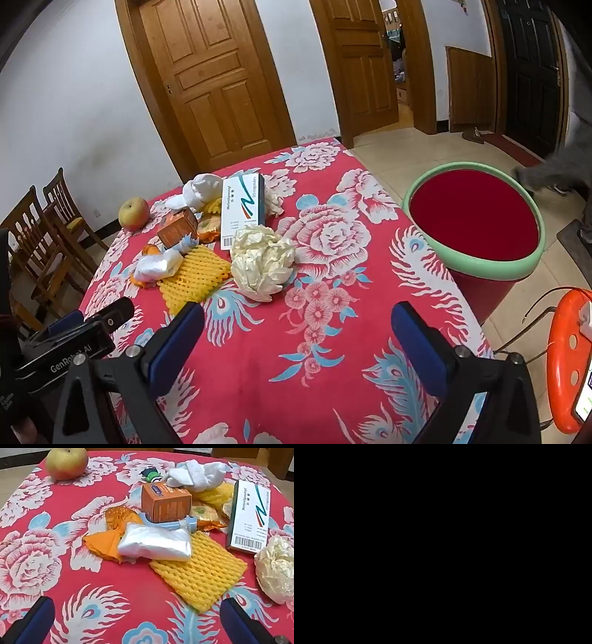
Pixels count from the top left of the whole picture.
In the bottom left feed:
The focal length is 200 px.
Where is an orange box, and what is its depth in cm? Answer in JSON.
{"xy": [166, 502], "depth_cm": 21.9}
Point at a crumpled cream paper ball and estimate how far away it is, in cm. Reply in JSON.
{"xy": [278, 570], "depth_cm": 16.5}
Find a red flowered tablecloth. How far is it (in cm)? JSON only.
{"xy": [33, 534], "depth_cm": 23.5}
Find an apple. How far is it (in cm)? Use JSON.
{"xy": [66, 461], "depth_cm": 28.9}
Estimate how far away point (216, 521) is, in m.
0.240
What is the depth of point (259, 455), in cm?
211.0
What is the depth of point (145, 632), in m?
0.159
